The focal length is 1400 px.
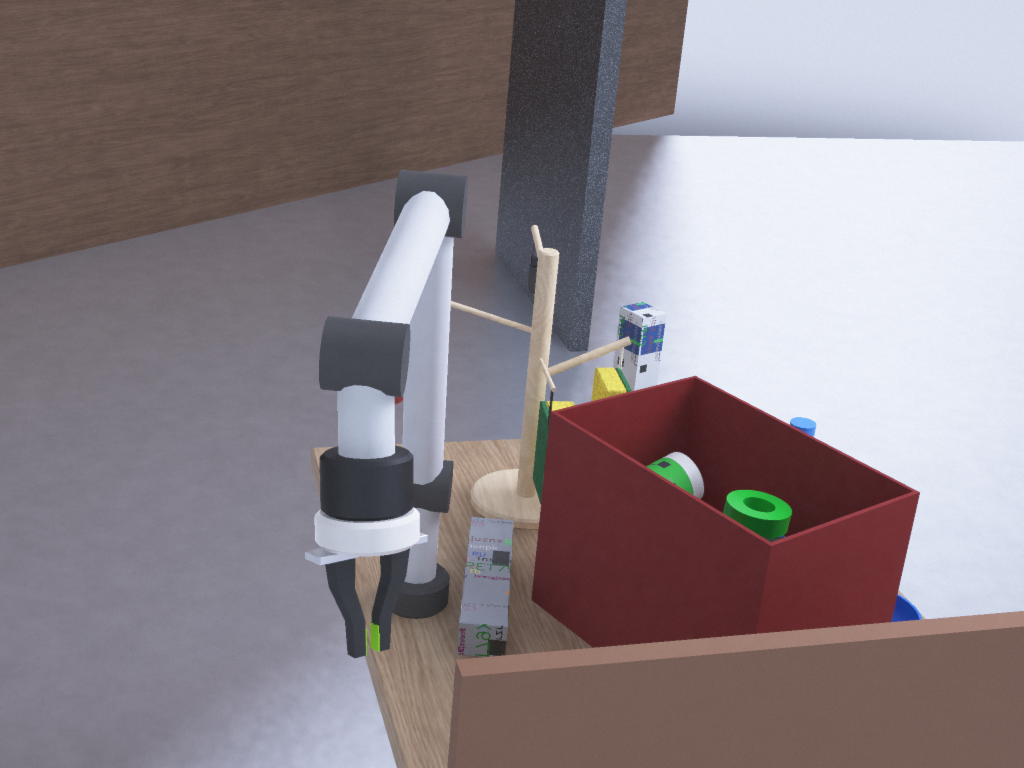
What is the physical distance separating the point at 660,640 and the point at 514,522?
1.090 ft

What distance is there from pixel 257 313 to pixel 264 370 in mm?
398

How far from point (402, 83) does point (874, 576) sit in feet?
13.55

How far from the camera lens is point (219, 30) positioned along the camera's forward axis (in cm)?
442.3

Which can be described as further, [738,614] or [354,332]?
[738,614]

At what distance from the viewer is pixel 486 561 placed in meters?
1.47

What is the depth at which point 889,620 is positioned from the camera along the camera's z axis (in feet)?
4.43

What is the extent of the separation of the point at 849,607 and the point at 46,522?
1.94 m

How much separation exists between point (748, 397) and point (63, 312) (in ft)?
6.07

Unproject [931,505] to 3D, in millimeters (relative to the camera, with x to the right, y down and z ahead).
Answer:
(947, 274, 3170)

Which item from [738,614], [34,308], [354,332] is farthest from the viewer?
[34,308]

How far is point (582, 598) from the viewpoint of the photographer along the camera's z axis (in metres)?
1.41

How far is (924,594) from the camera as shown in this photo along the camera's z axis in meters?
2.81

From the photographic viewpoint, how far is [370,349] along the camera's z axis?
0.98 m

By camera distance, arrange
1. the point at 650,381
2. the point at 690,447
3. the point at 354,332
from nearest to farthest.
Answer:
the point at 354,332
the point at 690,447
the point at 650,381

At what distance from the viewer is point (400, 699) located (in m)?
1.31

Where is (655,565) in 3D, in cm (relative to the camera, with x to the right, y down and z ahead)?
(13.4, 16.9, 130.9)

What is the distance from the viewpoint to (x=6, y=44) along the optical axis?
386.3 cm

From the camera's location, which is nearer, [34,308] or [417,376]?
[417,376]

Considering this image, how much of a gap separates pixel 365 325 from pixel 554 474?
0.47 m

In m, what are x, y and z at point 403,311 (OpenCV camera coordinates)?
(-0.080, -0.054, 1.038)

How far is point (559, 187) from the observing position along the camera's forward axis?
387.0cm

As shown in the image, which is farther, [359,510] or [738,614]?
[738,614]
